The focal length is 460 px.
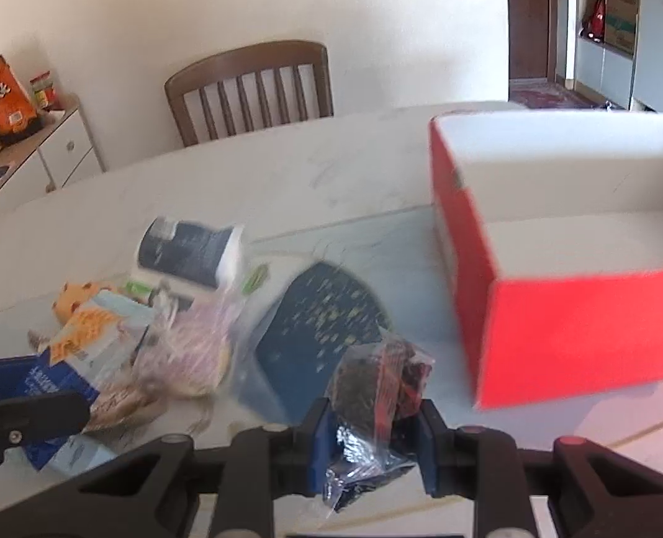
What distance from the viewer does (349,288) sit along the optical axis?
0.376 metres

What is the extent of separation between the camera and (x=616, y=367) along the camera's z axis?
23.6 centimetres

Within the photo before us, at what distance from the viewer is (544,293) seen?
19.8 cm

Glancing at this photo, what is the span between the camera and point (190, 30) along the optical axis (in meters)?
1.101

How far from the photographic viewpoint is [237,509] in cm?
6.2

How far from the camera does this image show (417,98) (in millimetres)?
1304

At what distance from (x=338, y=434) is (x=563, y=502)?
0.069 m

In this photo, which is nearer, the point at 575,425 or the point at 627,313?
the point at 627,313

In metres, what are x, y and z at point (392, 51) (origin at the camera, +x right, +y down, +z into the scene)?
(0.160, -0.623, 1.210)

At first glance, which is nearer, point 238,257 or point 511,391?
point 511,391

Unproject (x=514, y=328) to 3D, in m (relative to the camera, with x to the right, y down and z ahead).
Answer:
(0.091, 0.029, 0.217)

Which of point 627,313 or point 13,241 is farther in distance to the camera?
point 13,241

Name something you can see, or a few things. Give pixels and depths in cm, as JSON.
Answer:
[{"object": "open red box", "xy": [622, 311], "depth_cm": 20.2}, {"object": "pale marble table", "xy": [287, 175], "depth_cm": 55.2}]

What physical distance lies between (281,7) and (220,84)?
0.271 meters

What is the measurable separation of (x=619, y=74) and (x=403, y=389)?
2.831 metres

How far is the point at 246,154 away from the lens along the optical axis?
0.623 metres

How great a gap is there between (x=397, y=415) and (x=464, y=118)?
0.960ft

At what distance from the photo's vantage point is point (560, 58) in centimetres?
260.6
